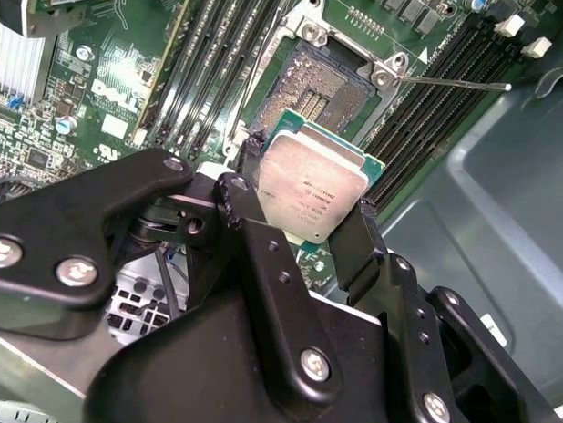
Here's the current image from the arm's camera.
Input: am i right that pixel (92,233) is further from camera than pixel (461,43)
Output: No
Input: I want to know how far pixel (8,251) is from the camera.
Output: About 5.7 cm
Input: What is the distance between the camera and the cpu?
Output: About 14.6 cm
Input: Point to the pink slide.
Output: Not in view
